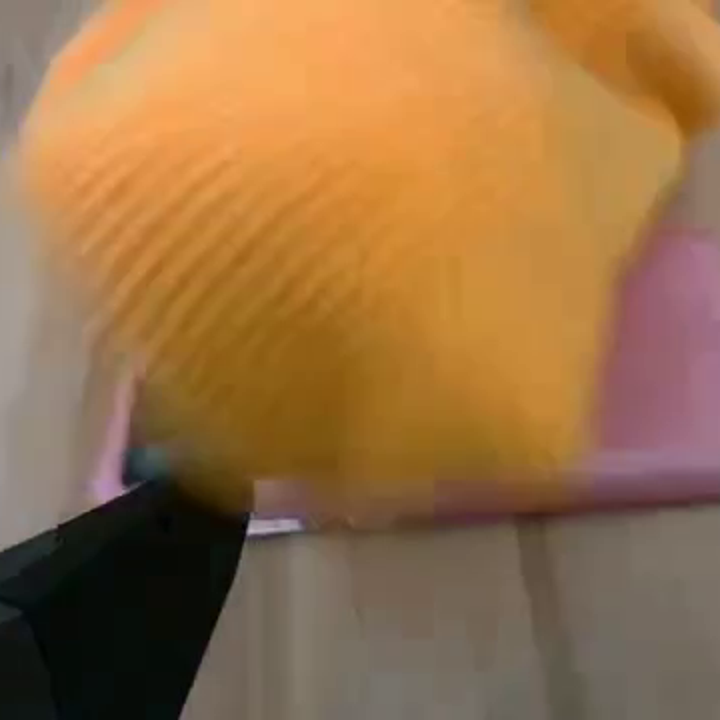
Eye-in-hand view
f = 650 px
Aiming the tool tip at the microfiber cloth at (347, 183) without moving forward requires 2.0 centimeters left and 5.0 centimeters up.
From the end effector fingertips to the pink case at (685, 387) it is 6.6 centimeters.
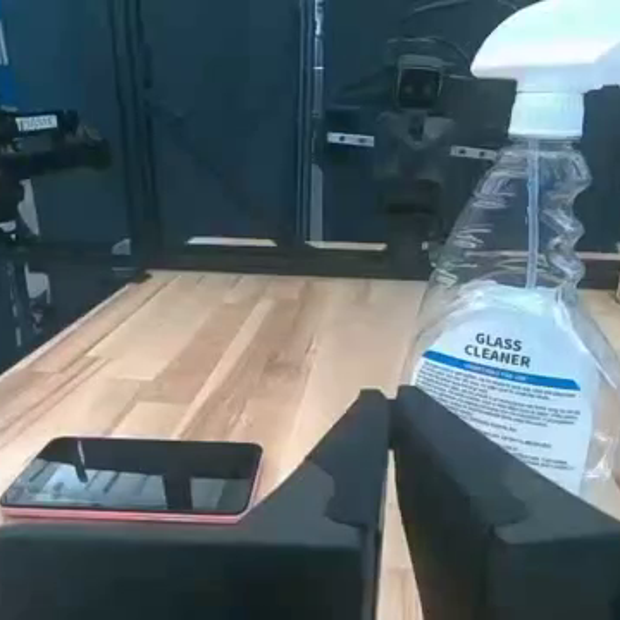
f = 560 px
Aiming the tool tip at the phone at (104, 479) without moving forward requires 15.7 centimeters left and 16.9 centimeters down.
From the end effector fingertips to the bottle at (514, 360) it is 14.2 centimeters.
